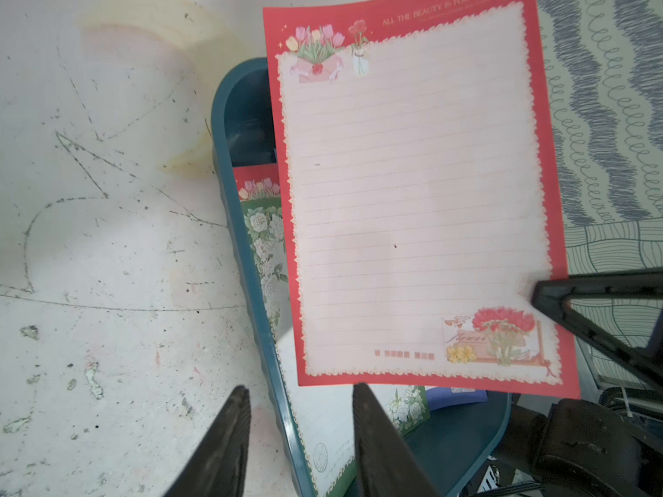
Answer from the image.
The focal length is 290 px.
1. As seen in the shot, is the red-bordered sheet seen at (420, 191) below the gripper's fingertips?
no
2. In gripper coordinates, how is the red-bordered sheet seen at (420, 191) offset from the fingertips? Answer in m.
0.077m right, 0.028m up, 0.118m forward
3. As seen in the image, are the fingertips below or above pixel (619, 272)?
below
